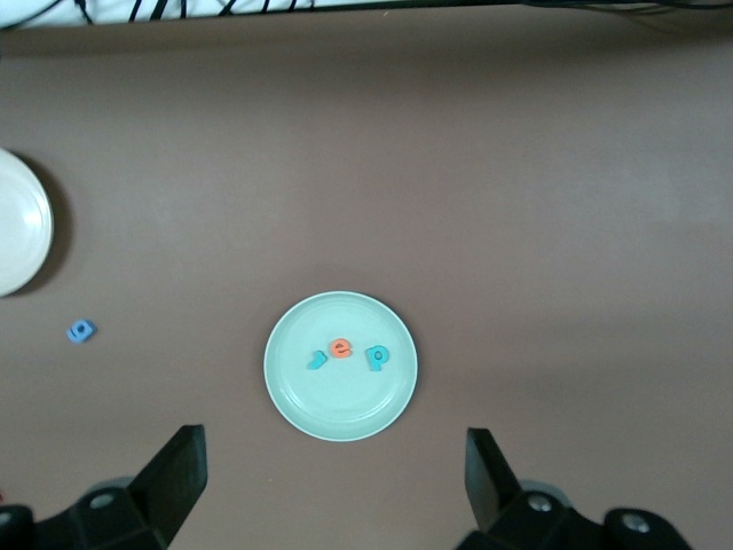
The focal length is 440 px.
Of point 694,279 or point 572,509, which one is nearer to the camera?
point 572,509

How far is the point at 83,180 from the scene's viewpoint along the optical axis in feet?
1.926

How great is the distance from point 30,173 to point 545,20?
0.690m

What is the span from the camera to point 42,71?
57.9 cm

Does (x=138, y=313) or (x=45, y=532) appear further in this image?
(x=138, y=313)

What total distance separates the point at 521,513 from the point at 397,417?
0.494 m

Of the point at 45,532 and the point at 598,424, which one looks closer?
the point at 45,532

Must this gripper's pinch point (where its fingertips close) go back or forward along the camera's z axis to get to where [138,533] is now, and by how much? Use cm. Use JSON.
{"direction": "back", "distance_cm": 7.3}

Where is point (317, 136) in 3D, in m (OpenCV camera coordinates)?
(-0.067, -0.183, 0.578)

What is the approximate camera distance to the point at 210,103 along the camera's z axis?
578 millimetres

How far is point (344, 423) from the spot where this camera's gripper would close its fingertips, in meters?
0.453

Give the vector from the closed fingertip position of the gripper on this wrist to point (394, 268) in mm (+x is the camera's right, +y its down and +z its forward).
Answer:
(44, -70, 424)

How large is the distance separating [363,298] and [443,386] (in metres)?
0.163

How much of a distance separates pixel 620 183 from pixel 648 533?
22.87 inches

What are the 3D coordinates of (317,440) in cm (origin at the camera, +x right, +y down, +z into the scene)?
(-7.1, 22.4, 60.6)

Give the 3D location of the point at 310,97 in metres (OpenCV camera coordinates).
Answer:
(-0.076, -0.233, 0.575)

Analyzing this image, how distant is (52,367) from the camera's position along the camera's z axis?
605 mm

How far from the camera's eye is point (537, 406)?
0.596 m

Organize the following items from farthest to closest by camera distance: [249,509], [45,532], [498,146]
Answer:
[249,509] > [498,146] > [45,532]

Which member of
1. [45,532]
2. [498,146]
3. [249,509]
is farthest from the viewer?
[249,509]

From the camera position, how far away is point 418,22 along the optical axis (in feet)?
1.857

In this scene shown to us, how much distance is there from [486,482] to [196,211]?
554 mm

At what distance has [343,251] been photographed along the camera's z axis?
58.8 centimetres

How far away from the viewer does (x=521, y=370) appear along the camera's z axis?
1.948 feet

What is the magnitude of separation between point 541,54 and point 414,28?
0.167 m

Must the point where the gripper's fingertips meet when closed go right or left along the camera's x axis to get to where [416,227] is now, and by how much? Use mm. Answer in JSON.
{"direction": "right", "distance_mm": 73}

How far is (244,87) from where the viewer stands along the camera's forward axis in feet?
1.889
